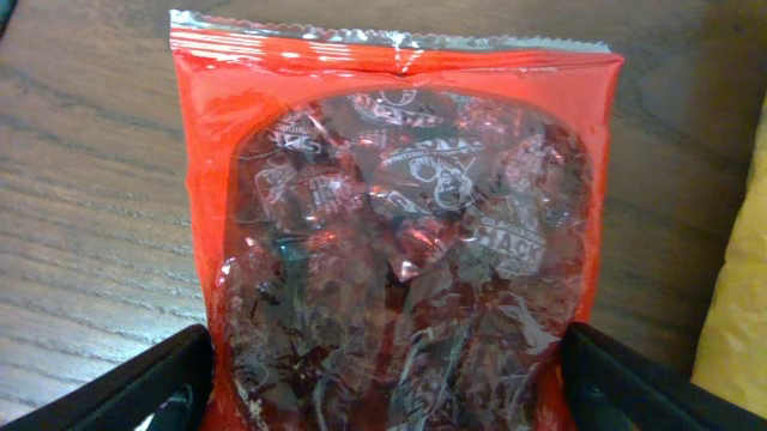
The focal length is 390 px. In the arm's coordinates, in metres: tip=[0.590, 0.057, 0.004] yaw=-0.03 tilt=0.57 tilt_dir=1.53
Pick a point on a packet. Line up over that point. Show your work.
Packet: pixel (398, 150)
Going straight down, the gripper lands at: (379, 356)
Offset right in the image ≈ 0.004 m
Offset up in the image ≈ 0.046 m
Image right, in the arm's axes = (cos(yaw), sin(yaw)) = (cos(-0.03), sin(-0.03)) = (1.000, -0.030)
Image up, in the arm's axes = (-sin(yaw), cos(yaw)) = (0.030, 1.000)
Move = offset right × image right + offset up × image up = 0.004 × (1.000, -0.030) + 0.046 × (0.030, 1.000) = (0.005, 0.046) m
New position = tip + move = (0.590, 0.057) + (0.005, 0.046) = (0.595, 0.103) m
Length of the move = √(0.005² + 0.046²) = 0.046 m
Lined up before the move (within 0.02 m)? 0.046 ≥ 0.02, so no
